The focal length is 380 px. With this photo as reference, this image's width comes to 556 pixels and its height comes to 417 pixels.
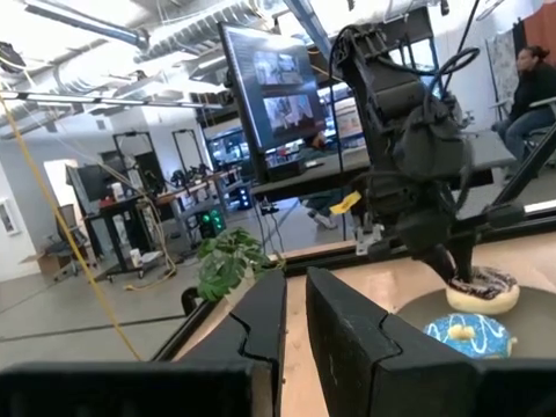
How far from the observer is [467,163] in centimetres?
40.3

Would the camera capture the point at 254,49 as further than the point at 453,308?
Yes

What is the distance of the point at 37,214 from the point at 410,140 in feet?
20.366

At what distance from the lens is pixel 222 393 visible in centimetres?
3.5

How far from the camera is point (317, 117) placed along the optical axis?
5.877ft

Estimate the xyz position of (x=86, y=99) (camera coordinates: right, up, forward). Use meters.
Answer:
(-2.667, 1.522, 5.055)

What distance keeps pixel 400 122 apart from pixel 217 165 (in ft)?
16.276

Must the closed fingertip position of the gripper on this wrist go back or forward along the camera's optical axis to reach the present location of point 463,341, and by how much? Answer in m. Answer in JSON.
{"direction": "forward", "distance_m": 0.282}

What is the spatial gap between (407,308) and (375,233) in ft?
1.151

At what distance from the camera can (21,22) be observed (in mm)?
3630

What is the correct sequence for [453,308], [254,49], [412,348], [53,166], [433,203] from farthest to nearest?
[53,166] → [254,49] → [453,308] → [433,203] → [412,348]

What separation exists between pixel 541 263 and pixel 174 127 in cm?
534.7

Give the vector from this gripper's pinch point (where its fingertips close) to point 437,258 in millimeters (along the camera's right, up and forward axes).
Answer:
(189, -41, 354)

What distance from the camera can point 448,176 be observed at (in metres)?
0.403

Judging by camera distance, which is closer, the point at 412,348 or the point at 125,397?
the point at 125,397

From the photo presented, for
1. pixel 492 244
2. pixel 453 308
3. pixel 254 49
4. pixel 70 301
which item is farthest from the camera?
pixel 70 301

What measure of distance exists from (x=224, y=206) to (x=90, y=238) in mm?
1808

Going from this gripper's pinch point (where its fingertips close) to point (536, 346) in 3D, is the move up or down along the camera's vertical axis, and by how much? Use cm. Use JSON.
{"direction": "down", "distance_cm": 12.2}

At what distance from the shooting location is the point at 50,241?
213.62 inches

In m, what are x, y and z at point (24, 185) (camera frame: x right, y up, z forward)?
(-3.729, 0.333, 5.283)

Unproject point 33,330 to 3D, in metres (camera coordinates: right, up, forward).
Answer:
(-2.359, -1.177, 3.438)

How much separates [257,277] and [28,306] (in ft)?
15.732

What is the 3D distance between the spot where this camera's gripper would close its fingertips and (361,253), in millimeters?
689

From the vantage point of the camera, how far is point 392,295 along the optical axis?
604 mm

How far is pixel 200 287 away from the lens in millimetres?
680

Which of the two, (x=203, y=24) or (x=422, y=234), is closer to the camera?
(x=422, y=234)

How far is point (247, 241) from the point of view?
2.525 ft
